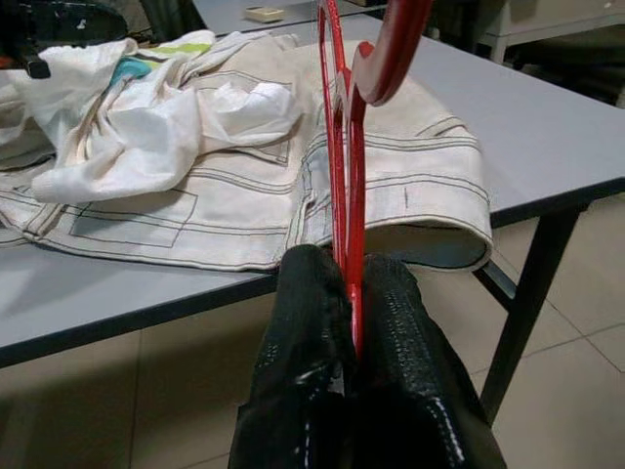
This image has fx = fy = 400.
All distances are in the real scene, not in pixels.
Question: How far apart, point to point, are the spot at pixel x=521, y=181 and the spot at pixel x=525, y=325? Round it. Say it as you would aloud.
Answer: twenty-eight centimetres

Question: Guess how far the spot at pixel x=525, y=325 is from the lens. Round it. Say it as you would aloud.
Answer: fifty centimetres

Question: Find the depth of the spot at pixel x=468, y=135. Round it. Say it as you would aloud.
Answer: twenty-seven centimetres

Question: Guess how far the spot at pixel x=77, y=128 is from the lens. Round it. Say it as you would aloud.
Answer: thirty-one centimetres

